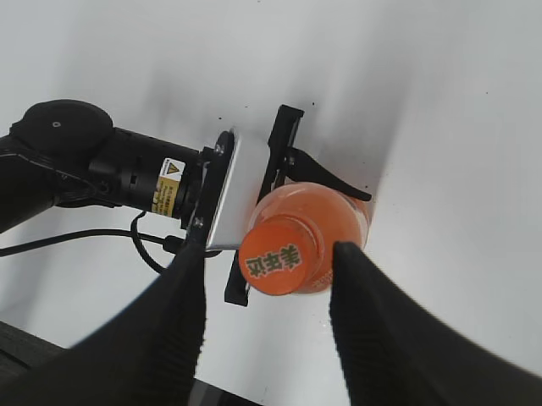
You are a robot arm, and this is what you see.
<question>What's the z-distance of the cap near [283, 256] from the camera, in inches? Tell me briefly.</question>
<answer>Around 6.0 inches.</answer>
<question>The cap near [283, 256] is how far from the surface at [224, 216], in inches? Answer in a sentence.</question>
<answer>My estimate is 3.3 inches.</answer>
<question>Is the surface at [81, 324] or the surface at [467, 20] the nearer one? Tell me briefly.</question>
<answer>The surface at [467, 20], it seems.</answer>
<question>Estimate the camera's range to the surface at [401, 52]. Answer in inches. Answer in a sentence.</question>
<answer>Its depth is about 15.0 inches.</answer>
